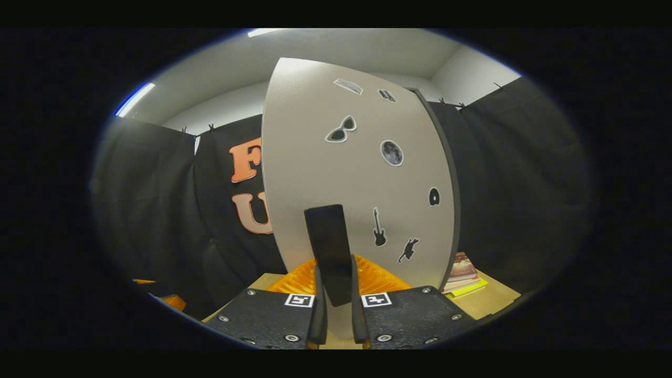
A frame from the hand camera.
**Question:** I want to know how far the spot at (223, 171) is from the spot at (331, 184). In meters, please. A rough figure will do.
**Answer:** 0.94

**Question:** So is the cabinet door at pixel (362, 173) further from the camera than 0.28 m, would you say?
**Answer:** no

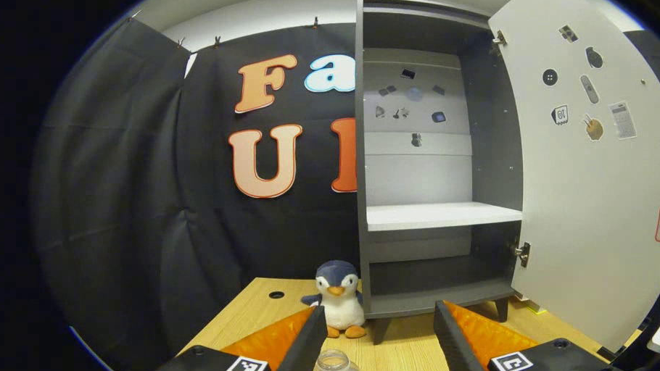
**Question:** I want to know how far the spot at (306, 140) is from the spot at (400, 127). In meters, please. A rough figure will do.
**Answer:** 0.37

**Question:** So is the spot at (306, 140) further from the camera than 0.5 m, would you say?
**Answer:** yes

